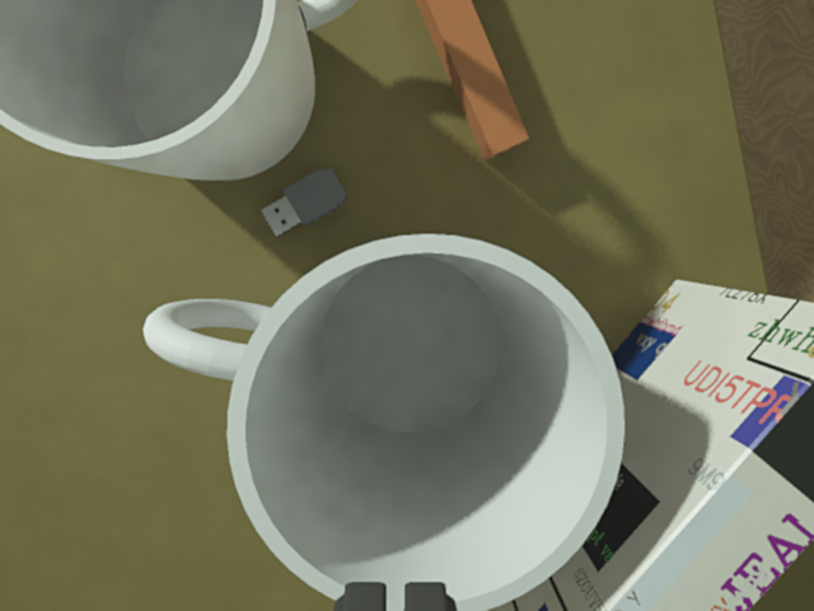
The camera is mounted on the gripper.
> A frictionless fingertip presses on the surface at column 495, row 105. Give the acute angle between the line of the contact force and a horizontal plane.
90°.
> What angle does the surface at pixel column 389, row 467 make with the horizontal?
87°.
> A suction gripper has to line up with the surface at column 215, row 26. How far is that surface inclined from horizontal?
0°.
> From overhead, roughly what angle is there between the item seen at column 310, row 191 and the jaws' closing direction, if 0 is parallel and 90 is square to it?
30°.
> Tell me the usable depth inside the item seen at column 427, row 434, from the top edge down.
117mm.
